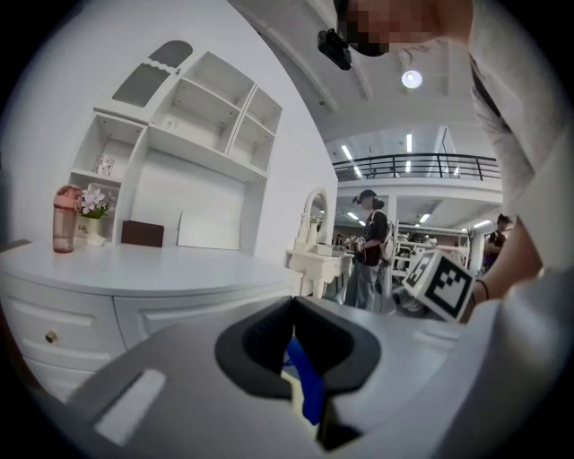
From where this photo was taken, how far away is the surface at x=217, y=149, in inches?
Around 28.4 in.
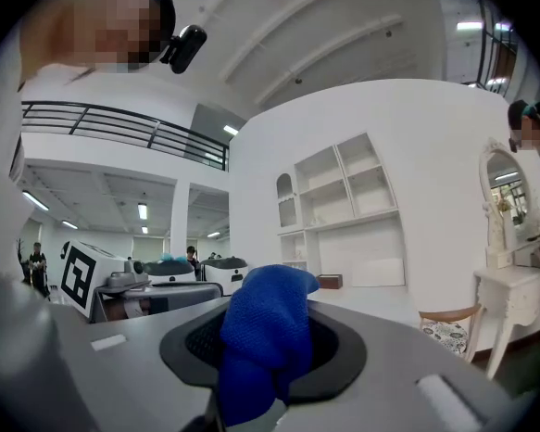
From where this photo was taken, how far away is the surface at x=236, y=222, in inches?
Around 90.2 in.
